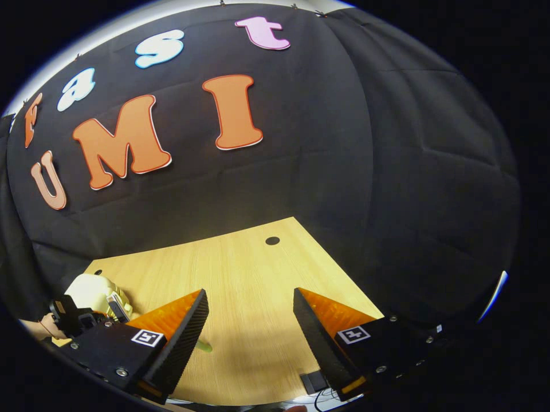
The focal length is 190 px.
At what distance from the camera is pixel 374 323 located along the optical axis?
0.071m

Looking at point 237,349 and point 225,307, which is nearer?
point 237,349

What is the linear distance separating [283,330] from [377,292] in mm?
681

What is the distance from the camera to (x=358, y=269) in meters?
0.804

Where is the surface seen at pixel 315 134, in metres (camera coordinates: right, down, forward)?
(0.160, -0.300, 0.634)

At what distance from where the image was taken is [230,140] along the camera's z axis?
54.9 cm

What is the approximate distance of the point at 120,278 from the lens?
46.0 centimetres

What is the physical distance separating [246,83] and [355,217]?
0.709 meters

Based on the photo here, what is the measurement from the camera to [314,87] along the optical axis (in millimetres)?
533

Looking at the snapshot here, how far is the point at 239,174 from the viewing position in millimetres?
624

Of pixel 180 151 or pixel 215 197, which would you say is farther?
pixel 215 197

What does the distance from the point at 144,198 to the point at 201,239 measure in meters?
0.304

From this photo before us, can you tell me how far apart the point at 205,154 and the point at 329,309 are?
57.7 centimetres

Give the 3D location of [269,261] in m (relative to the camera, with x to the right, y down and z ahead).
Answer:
(-0.013, 0.197, 0.557)

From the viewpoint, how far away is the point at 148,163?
0.480 m

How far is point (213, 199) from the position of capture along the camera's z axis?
63.8 cm

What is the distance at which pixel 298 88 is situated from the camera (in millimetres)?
522

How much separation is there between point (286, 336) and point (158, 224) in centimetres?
61.8

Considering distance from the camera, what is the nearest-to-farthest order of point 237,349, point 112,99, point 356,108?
point 237,349 < point 112,99 < point 356,108

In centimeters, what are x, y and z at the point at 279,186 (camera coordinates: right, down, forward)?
(1.8, -8.5, 70.1)

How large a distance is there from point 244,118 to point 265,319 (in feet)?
2.110

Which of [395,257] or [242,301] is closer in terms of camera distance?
[242,301]

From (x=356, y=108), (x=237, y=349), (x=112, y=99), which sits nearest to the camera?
(x=237, y=349)
